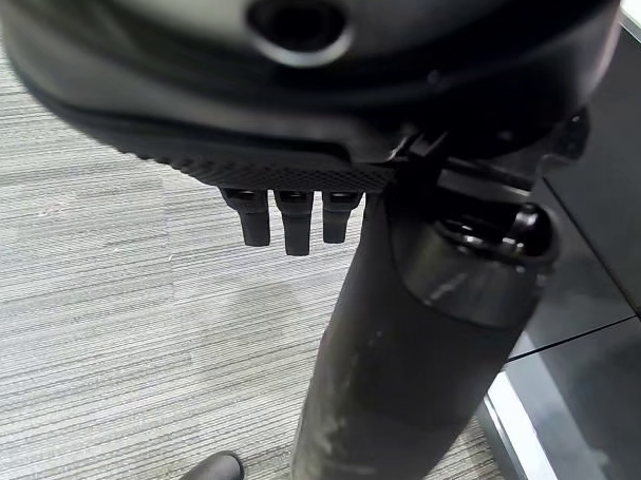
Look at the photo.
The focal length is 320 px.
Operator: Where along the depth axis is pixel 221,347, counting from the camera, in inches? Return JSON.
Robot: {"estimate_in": 22.4}
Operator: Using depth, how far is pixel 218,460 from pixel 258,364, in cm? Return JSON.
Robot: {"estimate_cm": 14.8}
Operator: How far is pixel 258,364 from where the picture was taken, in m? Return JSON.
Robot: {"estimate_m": 0.564}
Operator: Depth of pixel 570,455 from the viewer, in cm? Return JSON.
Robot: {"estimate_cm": 41.5}
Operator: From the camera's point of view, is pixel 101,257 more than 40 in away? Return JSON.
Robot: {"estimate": false}
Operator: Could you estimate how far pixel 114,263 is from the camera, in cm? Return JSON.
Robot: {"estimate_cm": 61.1}
